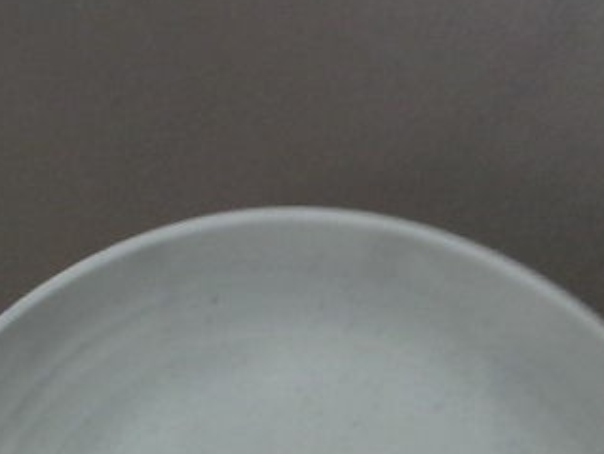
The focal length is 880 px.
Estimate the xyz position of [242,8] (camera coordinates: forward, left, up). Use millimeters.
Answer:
(227, 16, 57)

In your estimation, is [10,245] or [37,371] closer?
[37,371]

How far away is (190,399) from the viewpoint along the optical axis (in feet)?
0.691

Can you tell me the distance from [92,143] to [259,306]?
0.207ft

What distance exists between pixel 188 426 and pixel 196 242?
0.048 meters

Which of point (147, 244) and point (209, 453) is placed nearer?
point (147, 244)

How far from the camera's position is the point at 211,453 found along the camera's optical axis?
8.31 inches

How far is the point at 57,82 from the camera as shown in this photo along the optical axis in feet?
0.749

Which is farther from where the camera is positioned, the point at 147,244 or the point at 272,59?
the point at 272,59

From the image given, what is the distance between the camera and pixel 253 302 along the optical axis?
0.207 m

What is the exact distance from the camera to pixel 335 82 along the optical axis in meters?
0.223

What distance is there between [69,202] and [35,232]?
1.2 centimetres

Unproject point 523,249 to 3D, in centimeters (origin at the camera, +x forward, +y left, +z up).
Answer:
(21.6, -5.3, -0.5)

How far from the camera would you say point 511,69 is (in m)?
0.221

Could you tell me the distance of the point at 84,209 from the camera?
0.224 meters

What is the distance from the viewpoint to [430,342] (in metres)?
0.208

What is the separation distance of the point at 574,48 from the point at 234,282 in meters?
0.101

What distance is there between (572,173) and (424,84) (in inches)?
1.64

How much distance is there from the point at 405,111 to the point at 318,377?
0.069 meters

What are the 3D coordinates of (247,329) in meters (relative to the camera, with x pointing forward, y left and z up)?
(0.209, 0.013, -0.024)

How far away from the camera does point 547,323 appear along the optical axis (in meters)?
0.194
